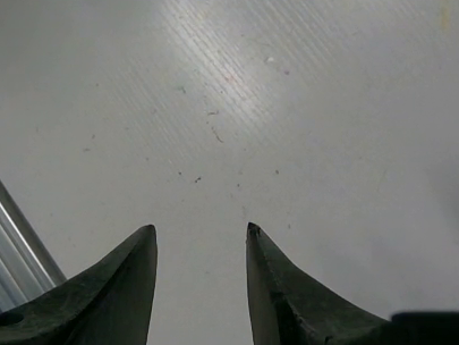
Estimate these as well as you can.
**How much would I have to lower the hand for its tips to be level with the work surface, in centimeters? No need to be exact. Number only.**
17

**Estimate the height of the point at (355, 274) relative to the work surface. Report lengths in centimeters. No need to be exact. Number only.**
0

